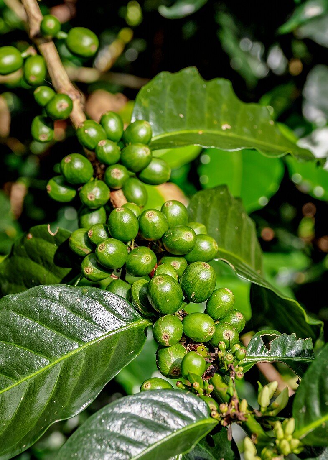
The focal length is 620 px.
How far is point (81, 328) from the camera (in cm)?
24.0
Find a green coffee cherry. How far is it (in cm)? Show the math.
Location: (164, 294)
Edge pixels: (156, 276), (173, 313)
Apparent span = √((173 - 156)² + (313 - 276)²) = 41 px
Real span ≈ 1.5 cm
Distance = focal length · real span / apparent span = 620 · 1.5 / 41 = 22.7 cm
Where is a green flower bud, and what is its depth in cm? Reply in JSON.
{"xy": [264, 398], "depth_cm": 21.7}
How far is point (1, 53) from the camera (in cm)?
29.0
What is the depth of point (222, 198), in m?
0.310
